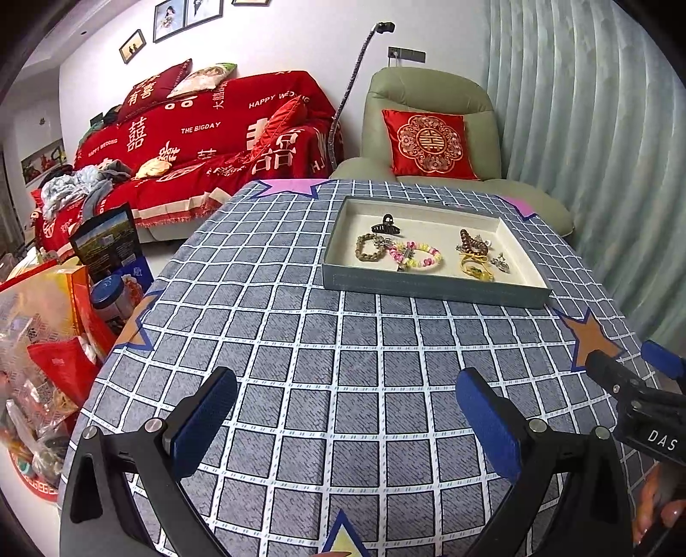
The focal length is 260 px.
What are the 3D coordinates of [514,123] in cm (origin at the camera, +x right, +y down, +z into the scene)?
(94.5, -95.5, 103.0)

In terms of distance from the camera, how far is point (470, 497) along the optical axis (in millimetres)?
135

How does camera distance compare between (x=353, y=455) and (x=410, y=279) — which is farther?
(x=410, y=279)

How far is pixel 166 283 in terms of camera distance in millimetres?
304

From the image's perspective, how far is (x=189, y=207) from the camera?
3.353ft

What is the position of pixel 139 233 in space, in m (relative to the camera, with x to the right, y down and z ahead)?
(-1.190, -0.345, 1.150)

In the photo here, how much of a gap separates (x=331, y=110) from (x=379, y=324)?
162.9cm

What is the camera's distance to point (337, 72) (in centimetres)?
129.1

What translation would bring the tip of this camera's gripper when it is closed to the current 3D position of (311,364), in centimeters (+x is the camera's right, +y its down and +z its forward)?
(-3.1, 2.9, 9.8)

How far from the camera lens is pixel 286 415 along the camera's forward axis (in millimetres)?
191

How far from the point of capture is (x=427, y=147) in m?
1.01

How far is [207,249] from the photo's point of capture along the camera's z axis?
0.37 meters

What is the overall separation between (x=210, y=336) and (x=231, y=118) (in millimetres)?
1644

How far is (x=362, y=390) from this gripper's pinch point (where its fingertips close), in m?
0.09

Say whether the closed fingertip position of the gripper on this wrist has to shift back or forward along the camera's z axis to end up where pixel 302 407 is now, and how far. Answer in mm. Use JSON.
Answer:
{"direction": "forward", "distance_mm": 67}

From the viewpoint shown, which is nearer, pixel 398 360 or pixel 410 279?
pixel 398 360

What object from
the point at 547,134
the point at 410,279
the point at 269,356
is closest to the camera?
the point at 269,356

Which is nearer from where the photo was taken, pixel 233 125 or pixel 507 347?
pixel 507 347

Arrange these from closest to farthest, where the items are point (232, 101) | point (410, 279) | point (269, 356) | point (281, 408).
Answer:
point (281, 408)
point (269, 356)
point (410, 279)
point (232, 101)

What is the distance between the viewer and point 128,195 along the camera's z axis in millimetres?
1025

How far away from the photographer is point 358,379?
218mm

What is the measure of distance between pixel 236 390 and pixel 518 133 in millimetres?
1624

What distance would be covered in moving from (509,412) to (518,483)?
0.104 feet

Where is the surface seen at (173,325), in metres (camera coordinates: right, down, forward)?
(-0.196, 0.037, 0.251)

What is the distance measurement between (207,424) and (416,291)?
0.829 feet

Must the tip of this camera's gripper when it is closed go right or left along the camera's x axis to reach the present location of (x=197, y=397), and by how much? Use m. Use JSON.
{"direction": "left", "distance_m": 0.053}

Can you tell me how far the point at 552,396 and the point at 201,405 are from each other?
288mm
